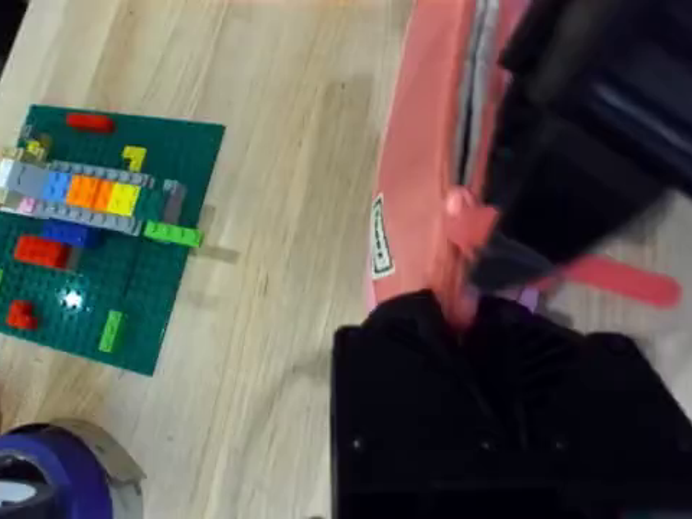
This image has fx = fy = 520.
(1) Now find how far the spot at pixel 136,64 is from the spot at pixel 320,179.
(A) 169 millimeters (B) 96 millimeters (C) 31 millimeters (D) 55 millimeters
Solution: (A)
(2) how far behind the spot at pixel 561,114, depth-wise, is the spot at pixel 320,179?
(A) 113 millimeters (B) 211 millimeters
Solution: (B)
(3) How far is the spot at pixel 136,64 from me, looking through this camera?
(A) 363 millimeters (B) 788 millimeters
Solution: (A)
(4) What's the spatial distance between the spot at pixel 49,451 and the spot at pixel 229,379?
(A) 44 millimeters (B) 94 millimeters
Solution: (B)
(5) The spot at pixel 49,451 and the spot at pixel 229,379: which one is nearer to the camera?
(A) the spot at pixel 49,451 (B) the spot at pixel 229,379
Solution: (A)
(6) What depth does the camera see the spot at pixel 684,88 at?
(A) 83 millimeters (B) 145 millimeters
Solution: (A)
